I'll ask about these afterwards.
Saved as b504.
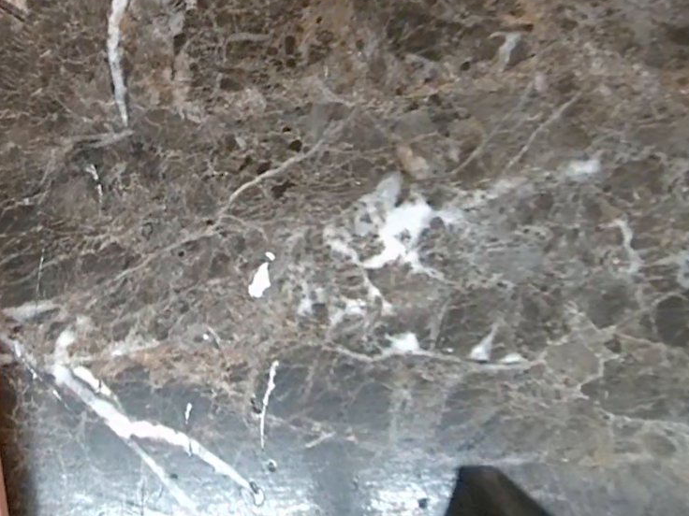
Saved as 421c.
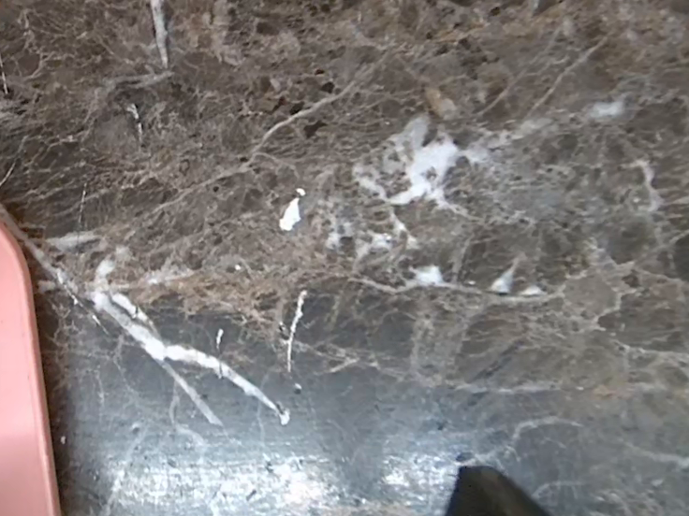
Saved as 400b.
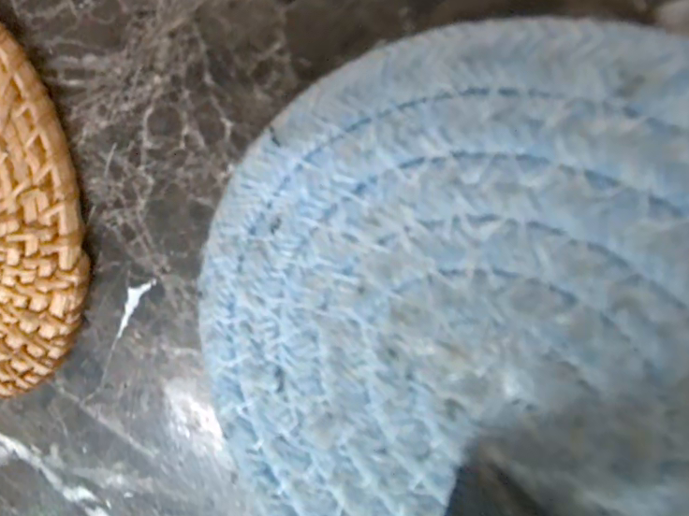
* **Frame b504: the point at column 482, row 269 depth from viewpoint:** 0.221 m
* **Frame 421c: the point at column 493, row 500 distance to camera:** 0.100 m
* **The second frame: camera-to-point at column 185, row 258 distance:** 0.227 m
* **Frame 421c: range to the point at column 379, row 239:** 0.230 m
